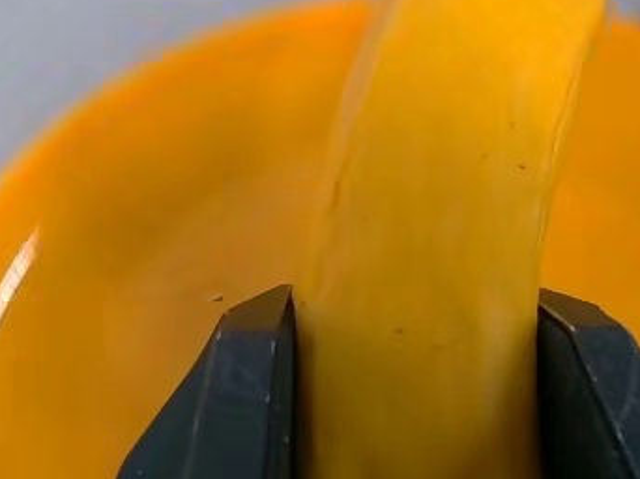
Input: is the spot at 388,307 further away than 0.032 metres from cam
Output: Yes
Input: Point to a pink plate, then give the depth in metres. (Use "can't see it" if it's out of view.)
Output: can't see it
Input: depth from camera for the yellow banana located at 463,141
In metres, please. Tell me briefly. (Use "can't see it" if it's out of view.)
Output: Roughly 0.082 metres from the viewpoint.
